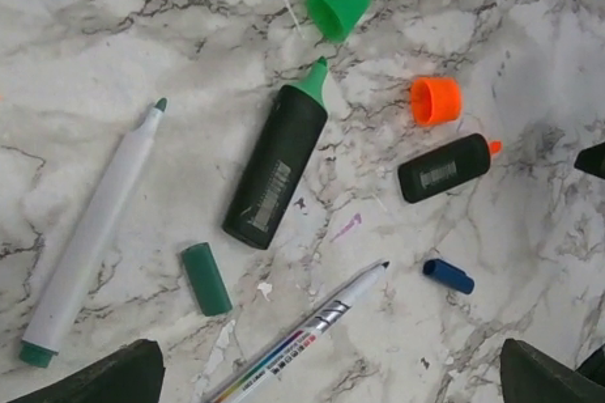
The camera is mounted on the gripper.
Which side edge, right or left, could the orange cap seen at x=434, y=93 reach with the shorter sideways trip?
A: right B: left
A
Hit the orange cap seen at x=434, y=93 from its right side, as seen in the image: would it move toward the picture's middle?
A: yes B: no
A
